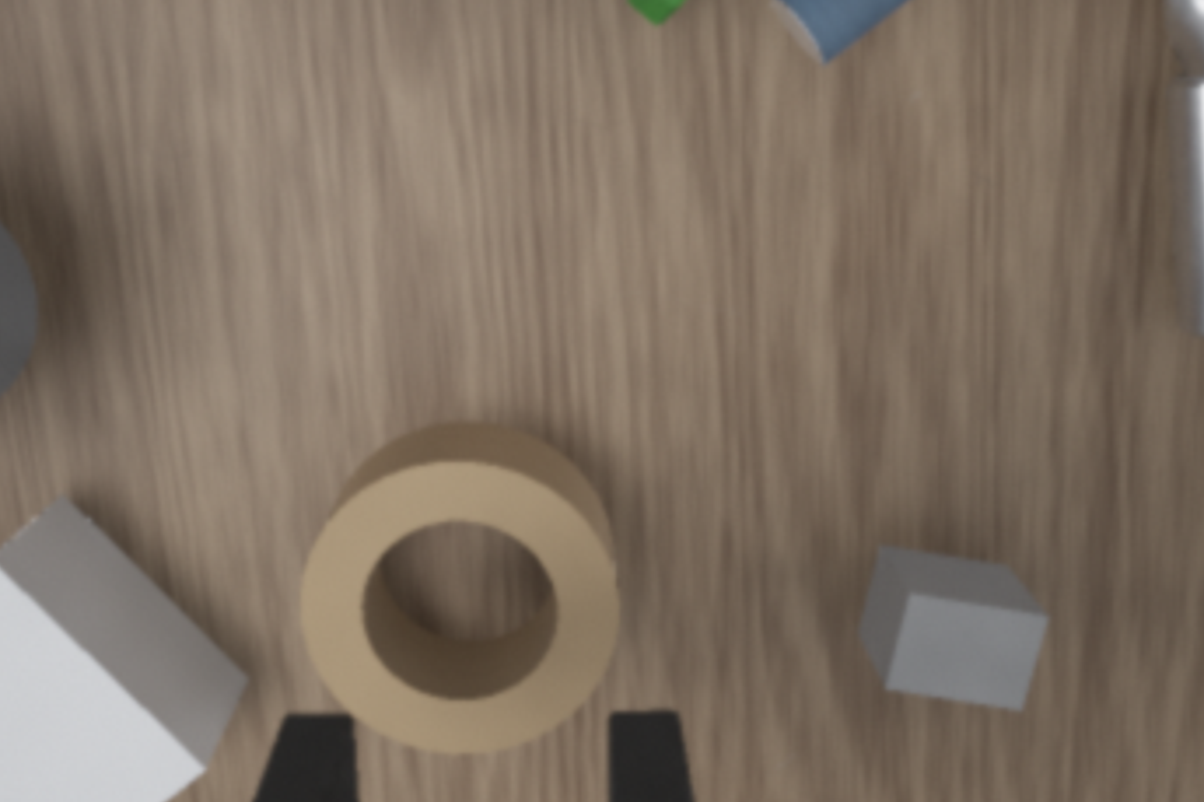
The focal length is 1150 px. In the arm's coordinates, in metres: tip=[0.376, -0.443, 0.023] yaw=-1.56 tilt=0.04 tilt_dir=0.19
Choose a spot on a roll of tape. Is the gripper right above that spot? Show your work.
Roll of tape: pixel (439, 670)
Where the gripper would land: (504, 574)
Error right in the picture ~ -0.011 m
Error up in the picture ~ -0.012 m
Picture right, in the arm's axes = (cos(yaw), sin(yaw)) = (cos(-1.56), sin(-1.56)) = (0.011, -1.000)
Picture up, in the arm's axes = (-sin(yaw), cos(yaw)) = (1.000, 0.011)
Move = error right * picture right + error up * picture up = -0.011 * (0.011, -1.000) + (-0.012) * (1.000, 0.011) = (-0.012, 0.011) m
New position = tip + move = (0.376, -0.443) + (-0.012, 0.011) = (0.364, -0.432) m
Distance to move = sqrt((-0.012)**2 + 0.011**2) = 0.016 m
Lined up (within 0.02 m)? 0.016 < 0.02, so yes
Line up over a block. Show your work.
Block: pixel (950, 628)
Where the gripper would land: (504, 574)
Error right in the picture ~ 0.074 m
Error up in the picture ~ -0.001 m
Picture right, in the arm's axes = (cos(yaw), sin(yaw)) = (cos(-1.56), sin(-1.56)) = (0.011, -1.000)
Picture up, in the arm's axes = (-sin(yaw), cos(yaw)) = (1.000, 0.011)
Move = error right * picture right + error up * picture up = 0.074 * (0.011, -1.000) + (-0.001) * (1.000, 0.011) = (0.000, -0.074) m
New position = tip + move = (0.376, -0.443) + (0.000, -0.074) = (0.376, -0.517) m
Distance to move = sqrt(0.000**2 + (-0.074)**2) = 0.074 m
Lined up already (within 0.02 m)? 0.074 >= 0.02, so no
